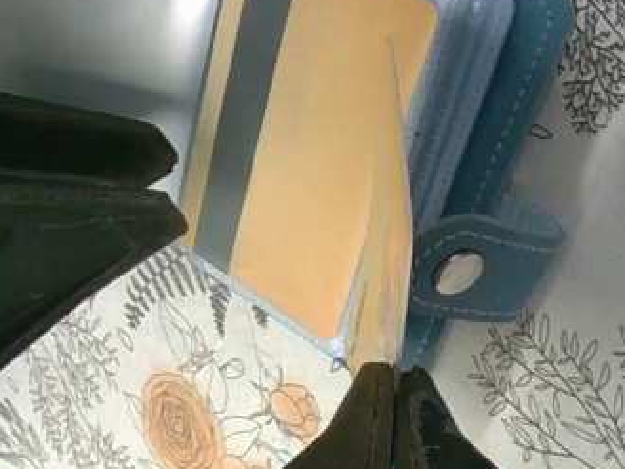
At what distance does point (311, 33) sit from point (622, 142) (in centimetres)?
7.0

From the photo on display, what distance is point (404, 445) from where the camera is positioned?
0.104 meters

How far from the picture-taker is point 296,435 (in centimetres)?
23.4

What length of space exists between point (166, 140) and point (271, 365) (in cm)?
6.9

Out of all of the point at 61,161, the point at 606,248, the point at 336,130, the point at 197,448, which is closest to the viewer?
the point at 606,248

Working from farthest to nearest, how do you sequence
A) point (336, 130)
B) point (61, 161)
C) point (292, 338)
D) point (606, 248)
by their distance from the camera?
point (292, 338) → point (61, 161) → point (336, 130) → point (606, 248)

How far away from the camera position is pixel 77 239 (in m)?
0.183

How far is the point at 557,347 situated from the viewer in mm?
171

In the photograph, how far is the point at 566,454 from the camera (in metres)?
0.174

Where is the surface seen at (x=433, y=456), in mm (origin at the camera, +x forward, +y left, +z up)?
(97, -15, -27)

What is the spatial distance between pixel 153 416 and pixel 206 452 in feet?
0.087

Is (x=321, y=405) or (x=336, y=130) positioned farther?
(x=321, y=405)

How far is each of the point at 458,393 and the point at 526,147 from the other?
0.061 metres

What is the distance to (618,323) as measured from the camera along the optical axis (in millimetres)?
160

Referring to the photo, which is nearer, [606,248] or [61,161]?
[606,248]

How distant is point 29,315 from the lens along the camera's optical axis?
0.188 m

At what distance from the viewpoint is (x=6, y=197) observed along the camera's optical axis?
172mm

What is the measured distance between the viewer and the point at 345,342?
0.652ft

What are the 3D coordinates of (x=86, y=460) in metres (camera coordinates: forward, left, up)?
(0.317, 0.084, -0.086)

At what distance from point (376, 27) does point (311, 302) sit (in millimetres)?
68

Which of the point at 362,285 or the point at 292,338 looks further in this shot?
the point at 292,338

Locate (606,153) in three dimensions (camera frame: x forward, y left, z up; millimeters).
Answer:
(156, -57, 16)

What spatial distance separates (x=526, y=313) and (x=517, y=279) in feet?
0.046
